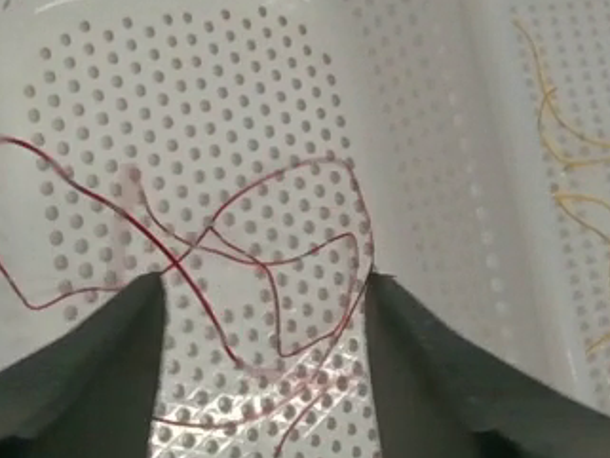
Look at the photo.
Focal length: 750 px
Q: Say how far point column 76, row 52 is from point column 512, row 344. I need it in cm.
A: Close to 25.1 centimeters.
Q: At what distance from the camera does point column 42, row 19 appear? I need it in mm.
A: Estimated at 354 millimeters.
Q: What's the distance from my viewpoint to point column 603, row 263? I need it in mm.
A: Roughly 464 millimeters.
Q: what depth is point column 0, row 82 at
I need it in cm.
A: The depth is 34.0 centimeters.
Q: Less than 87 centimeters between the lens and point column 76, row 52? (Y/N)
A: Y
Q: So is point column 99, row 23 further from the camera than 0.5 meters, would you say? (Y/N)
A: N
